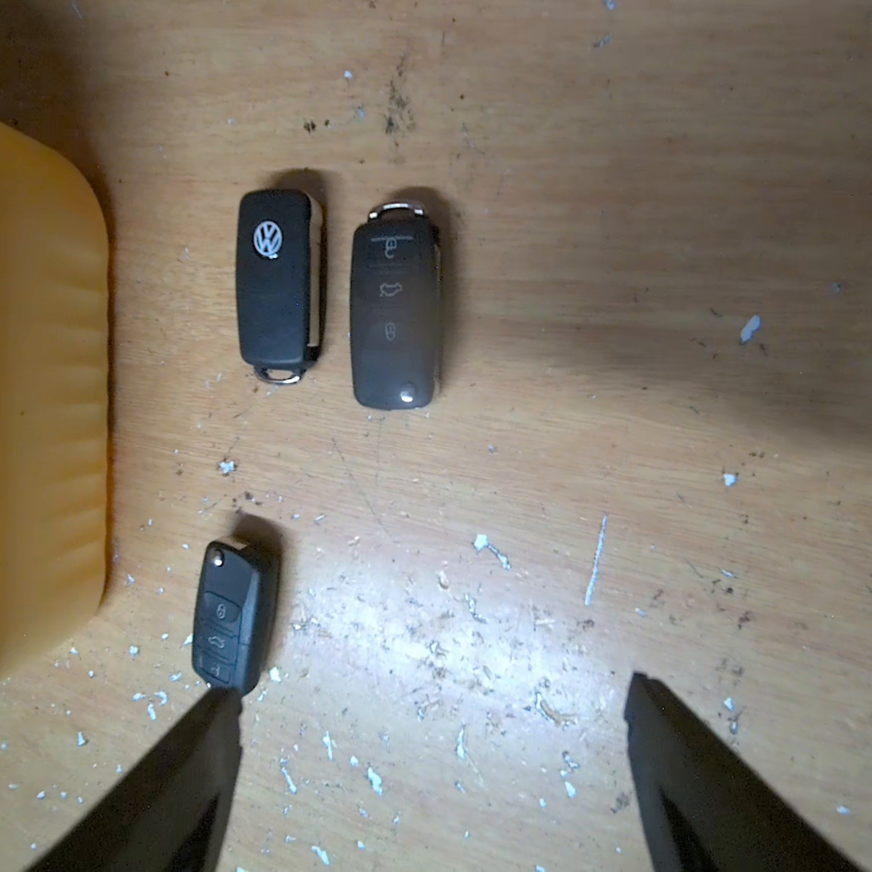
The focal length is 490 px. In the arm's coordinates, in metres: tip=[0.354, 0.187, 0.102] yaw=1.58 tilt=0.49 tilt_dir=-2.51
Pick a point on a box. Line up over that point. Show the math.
Box: pixel (33, 378)
Where the gripper would land: (497, 557)
Gap right in the picture ≈ -0.178 m
Gap up in the picture ≈ 0.063 m
Picture right, in the arm's axes = (cos(yaw), sin(yaw)) = (cos(1.58), sin(1.58)) = (-0.009, 1.000)
Picture up, in the arm's axes = (-sin(yaw), cos(yaw)) = (-1.000, -0.009)
Move = gap right * picture right + gap up * picture up = -0.178 * (-0.009, 1.000) + 0.063 * (-1.000, -0.009) = (-0.061, -0.179) m
New position = tip + move = (0.354, 0.187) + (-0.061, -0.179) = (0.293, 0.008) m
Distance to move = sqrt((-0.061)^2 + (-0.179)^2) = 0.189 m
Lined up to begin with (within 0.02 m)? 0.189 >= 0.02, so no
